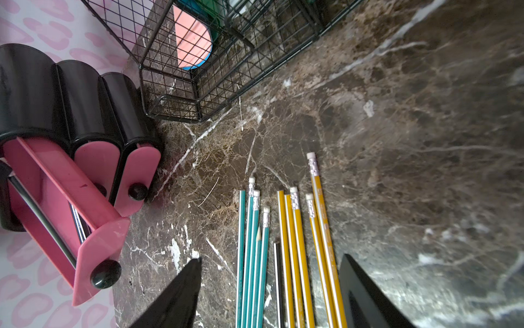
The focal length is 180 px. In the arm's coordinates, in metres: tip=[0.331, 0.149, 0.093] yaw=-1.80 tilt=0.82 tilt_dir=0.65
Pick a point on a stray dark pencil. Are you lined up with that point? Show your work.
Stray dark pencil: pixel (278, 272)
Where the gripper would land, going straight down: (324, 231)
Offset right in the image: about -0.049 m
Offset up in the image: about -0.050 m
Image right, in the arm's axes = (cos(yaw), sin(yaw)) = (cos(-1.80), sin(-1.80)) = (-0.227, -0.974)
Image up, in the arm's axes = (-sin(yaw), cos(yaw)) = (0.974, -0.227)
Move = offset right * image right + offset up * image up = -0.049 * (-0.227, -0.974) + (-0.050) * (0.974, -0.227) = (-0.038, 0.059) m
Goal = tip + move = (0.331, 0.149) + (-0.038, 0.059) = (0.293, 0.208) m
Length of the move = sqrt((-0.038)^2 + 0.059^2) = 0.070 m
Lined up (within 0.02 m)? 0.070 >= 0.02, so no
